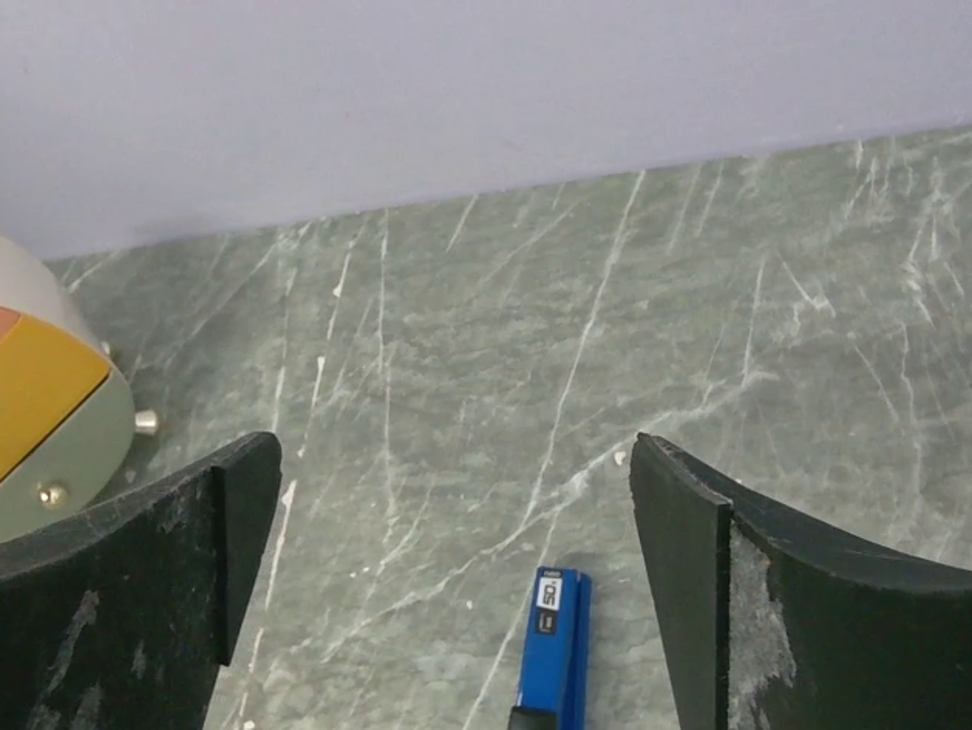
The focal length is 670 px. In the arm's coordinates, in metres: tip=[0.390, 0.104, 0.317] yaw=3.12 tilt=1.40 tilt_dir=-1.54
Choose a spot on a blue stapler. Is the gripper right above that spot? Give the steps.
Blue stapler: at (546, 684)
Going straight down, the gripper lands at: (639, 642)
Error right in the picture: about -0.048 m
Error up in the picture: about -0.025 m
Picture right, in the arm's axes = (cos(yaw), sin(yaw)) = (cos(3.12), sin(3.12)) = (-1.000, 0.022)
Picture up, in the arm's axes = (-sin(yaw), cos(yaw)) = (-0.022, -1.000)
Move = error right * picture right + error up * picture up = -0.048 * (-1.000, 0.022) + (-0.025) * (-0.022, -1.000) = (0.049, 0.024) m
Target = tip + move = (0.390, 0.104) + (0.049, 0.024) = (0.439, 0.128) m
Distance to move = sqrt(0.049^2 + 0.024^2) = 0.055 m
Lined up (within 0.02 m)? 0.055 >= 0.02, so no
